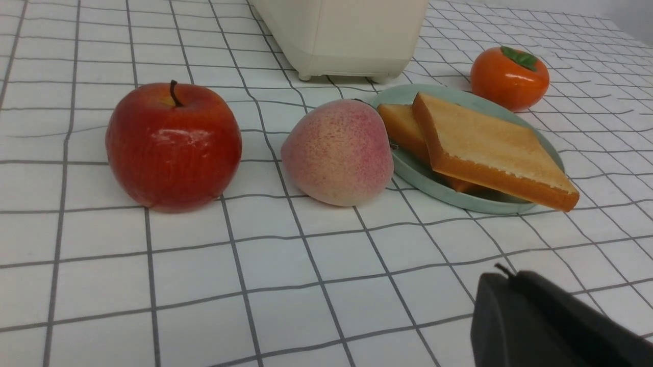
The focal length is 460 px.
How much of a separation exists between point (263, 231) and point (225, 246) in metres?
0.028

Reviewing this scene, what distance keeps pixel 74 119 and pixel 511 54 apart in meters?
0.426

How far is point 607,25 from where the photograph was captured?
3.318 ft

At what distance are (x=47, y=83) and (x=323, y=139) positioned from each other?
23.8cm

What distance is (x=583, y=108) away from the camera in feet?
2.003

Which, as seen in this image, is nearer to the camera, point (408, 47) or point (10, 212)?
point (10, 212)

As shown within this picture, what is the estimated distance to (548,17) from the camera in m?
0.943

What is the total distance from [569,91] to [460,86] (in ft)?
0.639

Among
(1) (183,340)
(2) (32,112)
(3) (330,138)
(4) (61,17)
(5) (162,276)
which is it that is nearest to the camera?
(1) (183,340)

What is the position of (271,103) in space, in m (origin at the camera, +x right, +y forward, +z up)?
(-0.053, 0.416, 0.078)

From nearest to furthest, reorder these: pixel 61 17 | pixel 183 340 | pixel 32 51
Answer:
1. pixel 183 340
2. pixel 32 51
3. pixel 61 17

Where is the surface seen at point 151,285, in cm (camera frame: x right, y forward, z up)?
(-9.7, 25.1, -5.2)

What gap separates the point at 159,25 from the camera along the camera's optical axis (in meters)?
0.495

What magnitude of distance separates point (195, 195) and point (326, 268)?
9.1 cm

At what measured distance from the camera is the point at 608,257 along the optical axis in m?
0.368

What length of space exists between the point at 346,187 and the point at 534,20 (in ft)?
2.563

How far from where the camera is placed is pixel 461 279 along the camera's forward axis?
30.9 centimetres

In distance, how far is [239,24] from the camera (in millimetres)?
546

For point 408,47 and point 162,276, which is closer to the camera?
point 162,276

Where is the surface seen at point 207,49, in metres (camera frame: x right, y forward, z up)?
(-0.127, 0.479, 0.145)

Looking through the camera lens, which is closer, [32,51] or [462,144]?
[462,144]

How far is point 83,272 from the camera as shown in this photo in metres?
0.247

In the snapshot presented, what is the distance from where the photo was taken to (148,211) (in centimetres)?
29.1
